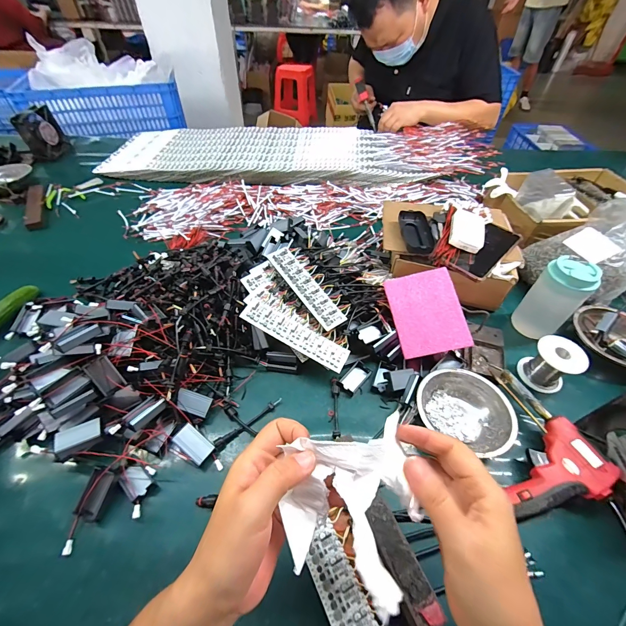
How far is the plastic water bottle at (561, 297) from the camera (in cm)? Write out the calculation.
Edge pixels: (587, 262), (518, 333)
Physical span ≈ 16.3 cm
Span in the image = √((587 - 518)² + (333 - 262)²) = 99 px
Focal length ≈ 310 px
Distance from the camera = focal length · physical span / span in the image = 310 · 16.3 / 99 = 51.0 cm
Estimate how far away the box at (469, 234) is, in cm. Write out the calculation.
Edge pixels: (466, 210), (467, 252)
Physical span ≈ 7.6 cm
Span in the image = √((467 - 466)² + (252 - 210)²) = 42 px
Distance from the camera = focal length · physical span / span in the image = 310 · 7.6 / 42 = 56.1 cm
